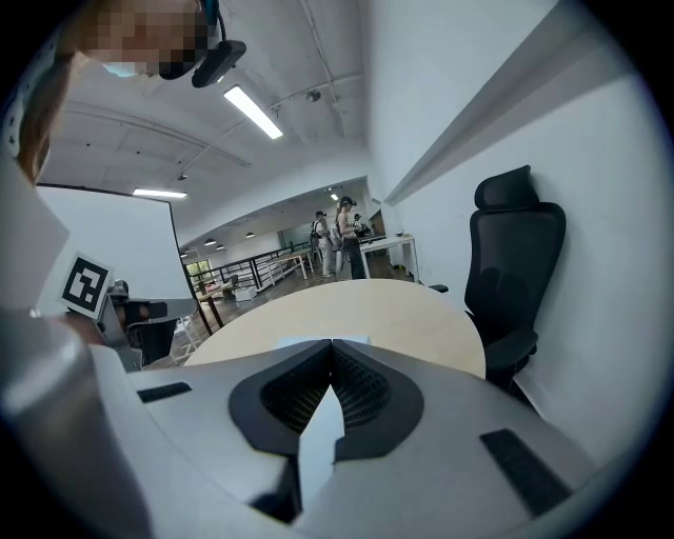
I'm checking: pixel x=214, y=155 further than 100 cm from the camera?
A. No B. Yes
B
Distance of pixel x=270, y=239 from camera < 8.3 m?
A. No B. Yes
B
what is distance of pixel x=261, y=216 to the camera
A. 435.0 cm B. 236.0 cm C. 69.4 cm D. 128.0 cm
A
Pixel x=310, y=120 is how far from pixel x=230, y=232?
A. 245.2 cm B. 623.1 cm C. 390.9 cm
C
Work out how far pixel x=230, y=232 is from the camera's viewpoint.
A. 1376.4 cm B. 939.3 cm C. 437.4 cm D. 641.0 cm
C
